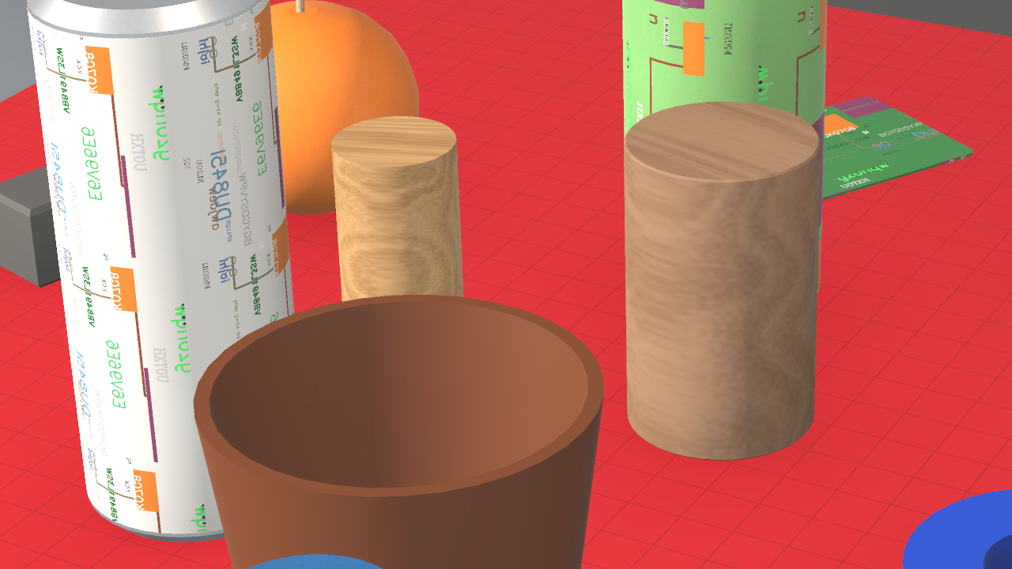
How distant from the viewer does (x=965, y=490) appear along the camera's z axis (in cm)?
62.8

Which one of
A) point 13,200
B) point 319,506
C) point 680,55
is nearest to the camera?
point 319,506

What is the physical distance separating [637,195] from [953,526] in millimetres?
110

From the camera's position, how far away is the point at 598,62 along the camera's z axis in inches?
34.44

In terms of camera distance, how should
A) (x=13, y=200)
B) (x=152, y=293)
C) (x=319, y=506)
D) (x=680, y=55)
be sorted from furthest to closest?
1. (x=13, y=200)
2. (x=680, y=55)
3. (x=152, y=293)
4. (x=319, y=506)

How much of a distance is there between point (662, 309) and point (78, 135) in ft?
0.49

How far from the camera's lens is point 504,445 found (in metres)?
0.53

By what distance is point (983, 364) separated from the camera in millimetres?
682

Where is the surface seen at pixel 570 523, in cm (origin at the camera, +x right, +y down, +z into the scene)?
(1.2, 4.5, 49.0)

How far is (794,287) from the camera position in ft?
2.06

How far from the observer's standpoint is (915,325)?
703mm

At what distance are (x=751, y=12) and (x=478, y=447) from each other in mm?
171

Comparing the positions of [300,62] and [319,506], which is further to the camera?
[300,62]

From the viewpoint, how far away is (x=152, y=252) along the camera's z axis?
0.58 meters

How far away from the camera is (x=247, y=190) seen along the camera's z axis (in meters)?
0.58

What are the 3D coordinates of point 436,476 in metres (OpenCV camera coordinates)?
(-0.014, 0.040, 0.541)

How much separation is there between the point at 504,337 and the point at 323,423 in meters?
0.04

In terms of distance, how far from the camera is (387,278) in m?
0.61

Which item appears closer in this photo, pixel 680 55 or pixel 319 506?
pixel 319 506

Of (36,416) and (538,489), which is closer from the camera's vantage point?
(538,489)

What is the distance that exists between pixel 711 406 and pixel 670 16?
10.1cm

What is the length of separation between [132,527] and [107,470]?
0.01 m

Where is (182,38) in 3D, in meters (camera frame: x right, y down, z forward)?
(-0.069, -0.052, 0.558)
